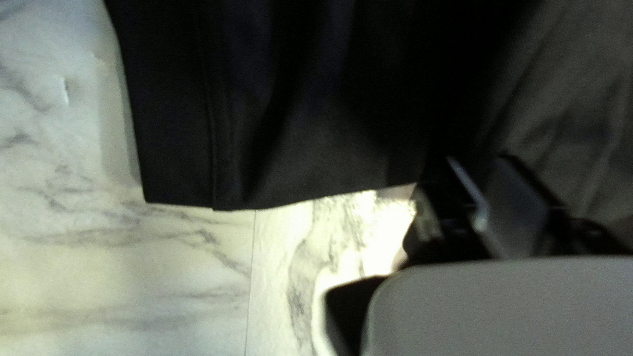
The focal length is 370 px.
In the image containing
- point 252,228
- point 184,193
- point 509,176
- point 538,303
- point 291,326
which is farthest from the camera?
point 291,326

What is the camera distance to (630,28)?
0.493 feet

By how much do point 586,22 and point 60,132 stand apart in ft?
0.70

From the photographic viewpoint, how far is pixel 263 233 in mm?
193

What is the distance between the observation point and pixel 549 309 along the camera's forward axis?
0.07 m

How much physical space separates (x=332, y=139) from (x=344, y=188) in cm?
3.0

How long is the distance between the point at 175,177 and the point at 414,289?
117mm

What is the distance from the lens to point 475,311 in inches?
2.62

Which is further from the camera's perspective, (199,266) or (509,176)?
(199,266)

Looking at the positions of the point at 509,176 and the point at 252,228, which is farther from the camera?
the point at 252,228

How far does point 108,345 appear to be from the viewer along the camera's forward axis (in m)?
0.23

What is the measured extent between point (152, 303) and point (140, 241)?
0.05 meters

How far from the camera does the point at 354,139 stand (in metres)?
0.16

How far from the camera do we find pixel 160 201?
169 mm

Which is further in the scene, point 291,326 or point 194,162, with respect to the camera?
point 291,326

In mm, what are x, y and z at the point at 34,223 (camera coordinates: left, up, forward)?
(131, -21, 172)

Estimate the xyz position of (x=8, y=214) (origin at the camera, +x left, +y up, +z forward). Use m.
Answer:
(0.139, -0.016, 0.167)

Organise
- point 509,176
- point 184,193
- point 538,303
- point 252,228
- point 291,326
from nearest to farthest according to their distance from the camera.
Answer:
point 538,303
point 509,176
point 184,193
point 252,228
point 291,326

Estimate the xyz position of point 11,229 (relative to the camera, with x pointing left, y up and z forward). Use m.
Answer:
(0.141, -0.024, 0.172)

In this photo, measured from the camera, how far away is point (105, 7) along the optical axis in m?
0.13

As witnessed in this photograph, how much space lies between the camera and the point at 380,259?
215mm

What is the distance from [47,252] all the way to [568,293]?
213 millimetres

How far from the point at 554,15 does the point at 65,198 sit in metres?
0.21
